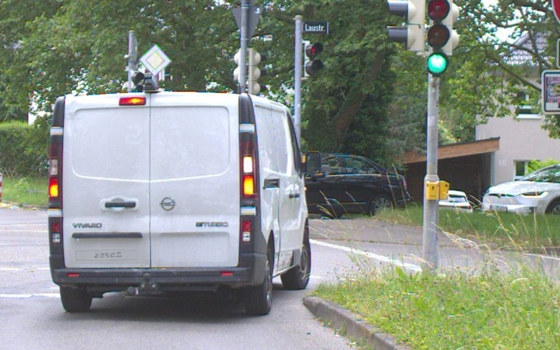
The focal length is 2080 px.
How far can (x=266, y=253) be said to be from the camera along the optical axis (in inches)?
676

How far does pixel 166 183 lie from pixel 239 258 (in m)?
0.87

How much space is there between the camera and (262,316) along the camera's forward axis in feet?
58.8

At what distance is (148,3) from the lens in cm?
5353

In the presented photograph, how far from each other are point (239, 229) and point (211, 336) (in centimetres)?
107

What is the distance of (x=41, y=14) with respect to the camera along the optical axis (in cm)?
5769

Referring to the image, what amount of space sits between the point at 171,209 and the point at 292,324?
4.88ft

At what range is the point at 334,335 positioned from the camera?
1676 centimetres

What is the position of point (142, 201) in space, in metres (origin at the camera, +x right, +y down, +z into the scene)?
(-1.14, 0.22, 17.31)

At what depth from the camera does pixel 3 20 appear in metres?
58.6

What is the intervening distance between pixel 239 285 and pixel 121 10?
37.6 m

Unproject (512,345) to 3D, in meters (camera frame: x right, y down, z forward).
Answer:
(1.45, 1.06, 13.15)

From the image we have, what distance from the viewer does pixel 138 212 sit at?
56.6 feet

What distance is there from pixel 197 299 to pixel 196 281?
653mm

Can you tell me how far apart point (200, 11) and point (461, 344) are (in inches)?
1714

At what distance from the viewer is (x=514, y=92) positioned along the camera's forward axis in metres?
73.7

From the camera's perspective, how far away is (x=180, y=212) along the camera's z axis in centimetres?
1728

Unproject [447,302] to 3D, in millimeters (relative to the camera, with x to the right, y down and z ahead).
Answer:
(1318, 1002, 16566)
